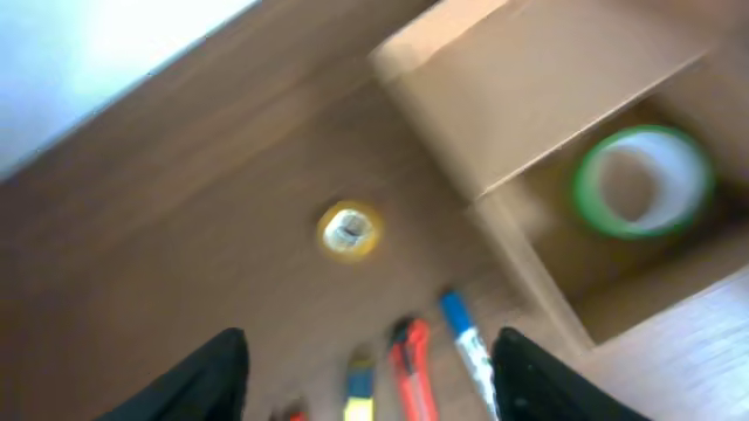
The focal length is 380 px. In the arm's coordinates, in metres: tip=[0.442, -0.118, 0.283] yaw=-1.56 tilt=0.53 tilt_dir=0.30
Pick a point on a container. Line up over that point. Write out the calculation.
Container: at (528, 70)
Where the gripper would land: (422, 258)
Gap right in the picture: about 0.087 m
Gap up in the picture: about 0.155 m
Picture right, in the arm's axes = (cos(yaw), sin(yaw)) = (cos(-1.56), sin(-1.56)) = (0.011, -1.000)
Picture up, in the arm's axes = (-sin(yaw), cos(yaw)) = (1.000, 0.011)
Move = gap right * picture right + gap up * picture up = 0.087 * (0.011, -1.000) + 0.155 * (1.000, 0.011) = (0.156, -0.085) m
New position = tip + move = (0.442, -0.118) + (0.156, -0.085) = (0.598, -0.203) m
Length of the move = sqrt(0.156^2 + (-0.085)^2) = 0.178 m
Lined up already (within 0.02 m)? 0.178 >= 0.02, so no
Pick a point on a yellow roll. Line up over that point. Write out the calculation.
Yellow roll: at (349, 229)
Where the gripper would land: (422, 258)
Gap right in the picture: about -0.073 m
Gap up in the picture: about 0.029 m
Picture right, in the arm's axes = (cos(yaw), sin(yaw)) = (cos(-1.56), sin(-1.56)) = (0.011, -1.000)
Picture up, in the arm's axes = (-sin(yaw), cos(yaw)) = (1.000, 0.011)
Move = gap right * picture right + gap up * picture up = -0.073 * (0.011, -1.000) + 0.029 * (1.000, 0.011) = (0.028, 0.073) m
New position = tip + move = (0.442, -0.118) + (0.028, 0.073) = (0.470, -0.045) m
Length of the move = sqrt(0.028^2 + 0.073^2) = 0.078 m
Lined up already (within 0.02 m)? 0.078 >= 0.02, so no
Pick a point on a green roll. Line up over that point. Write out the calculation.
Green roll: at (643, 181)
Where the gripper would land: (422, 258)
Gap right in the picture: about 0.206 m
Gap up in the picture: about 0.075 m
Picture right, in the arm's axes = (cos(yaw), sin(yaw)) = (cos(-1.56), sin(-1.56)) = (0.011, -1.000)
Picture up, in the arm's axes = (-sin(yaw), cos(yaw)) = (1.000, 0.011)
Move = gap right * picture right + gap up * picture up = 0.206 * (0.011, -1.000) + 0.075 * (1.000, 0.011) = (0.077, -0.205) m
New position = tip + move = (0.442, -0.118) + (0.077, -0.205) = (0.519, -0.323) m
Length of the move = sqrt(0.077^2 + (-0.205)^2) = 0.219 m
Lined up already (within 0.02 m)? 0.219 >= 0.02, so no
